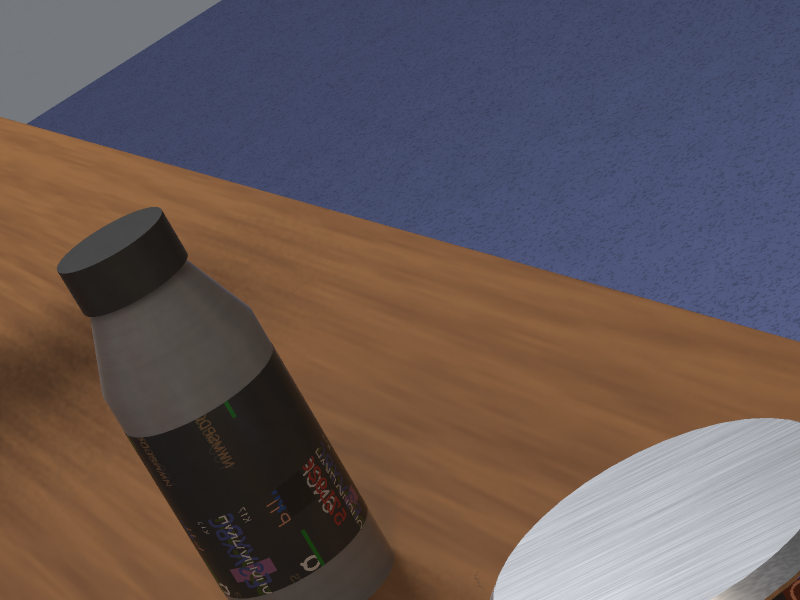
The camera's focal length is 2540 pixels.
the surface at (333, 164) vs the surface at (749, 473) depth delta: 3.3 m
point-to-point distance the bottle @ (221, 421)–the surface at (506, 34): 3.4 m
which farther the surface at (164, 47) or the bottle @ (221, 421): the surface at (164, 47)
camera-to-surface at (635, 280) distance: 2.8 m
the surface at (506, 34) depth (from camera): 4.0 m
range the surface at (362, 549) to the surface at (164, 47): 4.6 m
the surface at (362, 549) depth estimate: 0.6 m
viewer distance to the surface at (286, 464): 0.6 m
